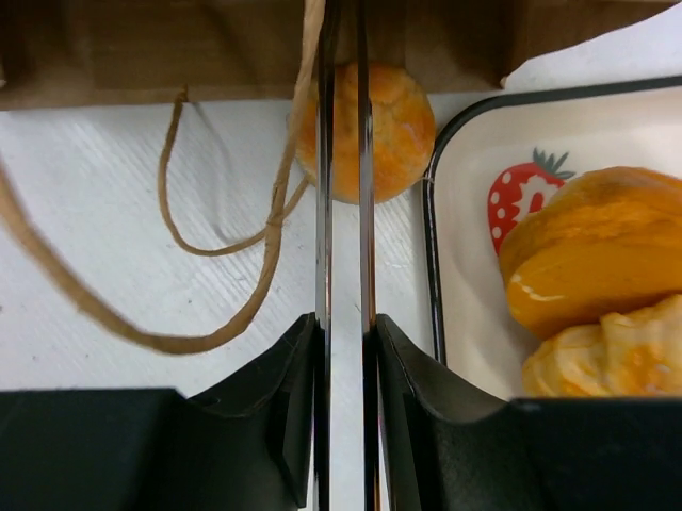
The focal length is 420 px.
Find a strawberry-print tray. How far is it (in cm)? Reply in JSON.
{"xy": [513, 148], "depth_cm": 22.1}
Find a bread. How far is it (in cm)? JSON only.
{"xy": [595, 254], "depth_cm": 14.6}
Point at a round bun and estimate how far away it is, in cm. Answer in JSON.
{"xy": [403, 119], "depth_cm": 18.5}
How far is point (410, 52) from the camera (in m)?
0.21
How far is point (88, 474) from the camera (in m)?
0.03
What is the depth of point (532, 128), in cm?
21.8
